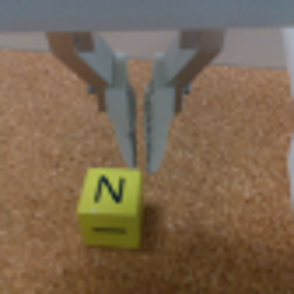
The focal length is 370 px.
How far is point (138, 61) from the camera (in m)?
0.380
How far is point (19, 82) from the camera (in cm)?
35.8
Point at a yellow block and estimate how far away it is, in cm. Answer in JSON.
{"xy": [110, 208], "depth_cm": 20.9}
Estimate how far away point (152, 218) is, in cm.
24.3
